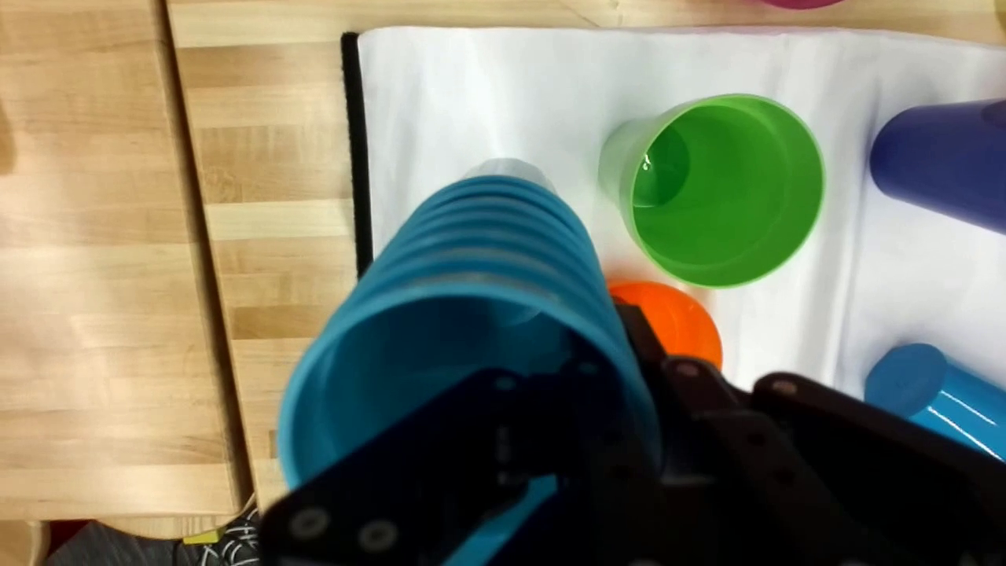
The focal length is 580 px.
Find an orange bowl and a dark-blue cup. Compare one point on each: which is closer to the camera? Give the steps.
Orange bowl: at (680, 322), depth ≈ 41.1 cm
Dark-blue cup: at (939, 166), depth ≈ 33.9 cm
Comparison: 33.9 < 41.1
Answer: dark-blue cup
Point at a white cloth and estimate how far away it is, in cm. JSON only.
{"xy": [487, 87], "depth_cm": 39.2}
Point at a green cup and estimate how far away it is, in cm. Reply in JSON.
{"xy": [727, 197], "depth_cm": 34.4}
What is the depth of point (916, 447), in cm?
10.0
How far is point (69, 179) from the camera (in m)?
0.411
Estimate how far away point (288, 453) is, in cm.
13.0
